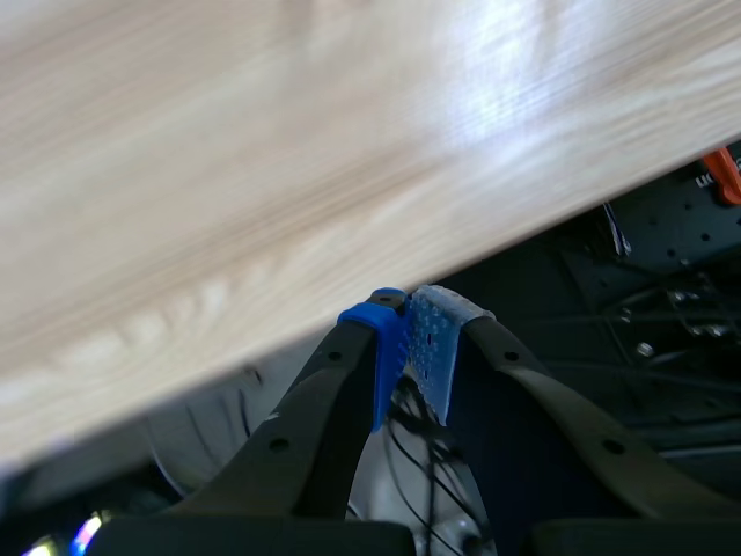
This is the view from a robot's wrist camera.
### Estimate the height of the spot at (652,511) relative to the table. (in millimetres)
about 120 mm

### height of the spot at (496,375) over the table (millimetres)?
about 89 mm

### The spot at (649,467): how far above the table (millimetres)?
about 112 mm

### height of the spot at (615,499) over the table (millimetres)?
about 117 mm

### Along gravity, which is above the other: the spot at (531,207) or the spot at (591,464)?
the spot at (591,464)

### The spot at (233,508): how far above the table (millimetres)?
about 125 mm

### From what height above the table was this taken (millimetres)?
about 181 mm

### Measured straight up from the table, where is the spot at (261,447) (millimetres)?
about 115 mm

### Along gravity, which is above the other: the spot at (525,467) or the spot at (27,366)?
the spot at (525,467)

